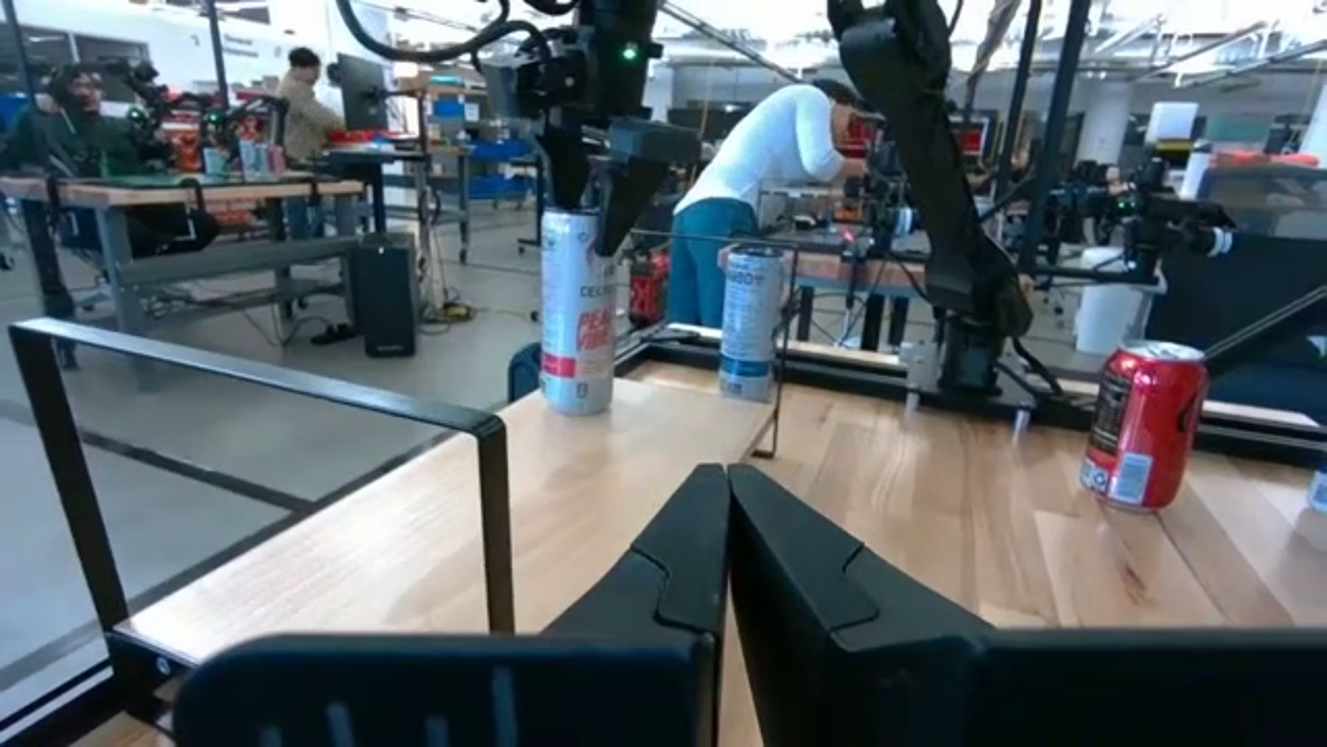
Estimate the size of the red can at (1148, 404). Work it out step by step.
Physical span ≈ 12.5 cm
Opposite edges: (1122, 504), (1164, 344)
Span in the image = √((1164 - 1122)² + (504 - 344)²) = 165 px
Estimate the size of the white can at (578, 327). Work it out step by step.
Physical span ≈ 15.5 cm
Opposite edges: (578, 212), (578, 413)
Span in the image = 413 - 212 = 201 px
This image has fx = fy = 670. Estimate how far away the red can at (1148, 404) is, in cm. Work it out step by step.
Distance from the camera = focal length × physical span / span in the image = 670 × 12.5 / 165 = 50.8 cm
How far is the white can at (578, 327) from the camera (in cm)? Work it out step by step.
Distance from the camera = focal length × physical span / span in the image = 670 × 15.5 / 201 = 51.7 cm
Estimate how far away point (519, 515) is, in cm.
38.6
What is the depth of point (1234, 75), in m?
3.572
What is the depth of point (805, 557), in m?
0.072
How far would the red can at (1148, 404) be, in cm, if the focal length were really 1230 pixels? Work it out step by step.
Distance from the camera = focal length × physical span / span in the image = 1230 × 12.5 / 165 = 93.2 cm
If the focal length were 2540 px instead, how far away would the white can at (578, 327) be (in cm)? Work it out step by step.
Distance from the camera = focal length × physical span / span in the image = 2540 × 15.5 / 201 = 195.9 cm
